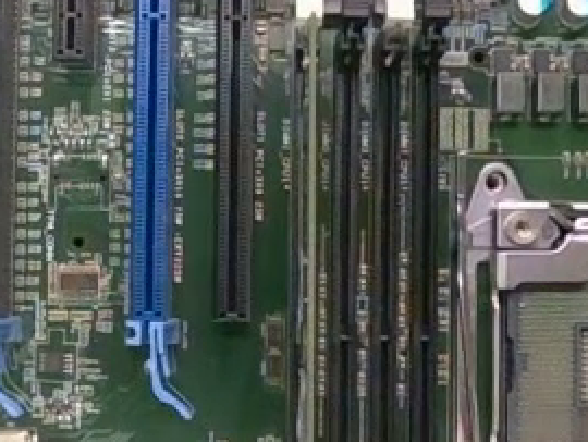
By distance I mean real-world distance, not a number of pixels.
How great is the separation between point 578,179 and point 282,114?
0.079 meters

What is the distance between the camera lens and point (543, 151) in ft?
0.737

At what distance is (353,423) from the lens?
0.704 ft

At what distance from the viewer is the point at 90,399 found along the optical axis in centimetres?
21.6

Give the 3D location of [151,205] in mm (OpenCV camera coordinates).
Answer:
(-36, -4, 215)

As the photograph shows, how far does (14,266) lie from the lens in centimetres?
21.9

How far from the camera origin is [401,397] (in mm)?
216

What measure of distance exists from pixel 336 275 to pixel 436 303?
27mm

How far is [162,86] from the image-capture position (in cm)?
21.7

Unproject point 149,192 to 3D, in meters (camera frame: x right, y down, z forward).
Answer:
(-0.036, -0.007, 0.215)

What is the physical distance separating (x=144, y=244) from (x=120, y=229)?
0.012 m

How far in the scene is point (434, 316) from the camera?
0.716 ft

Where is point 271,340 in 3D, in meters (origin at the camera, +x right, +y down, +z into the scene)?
(-0.006, 0.031, 0.218)

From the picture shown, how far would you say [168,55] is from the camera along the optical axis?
219mm

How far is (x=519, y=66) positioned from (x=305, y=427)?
108 mm

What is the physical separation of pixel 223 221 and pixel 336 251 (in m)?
0.030

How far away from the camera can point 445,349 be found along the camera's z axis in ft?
0.715

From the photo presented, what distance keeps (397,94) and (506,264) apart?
0.169ft
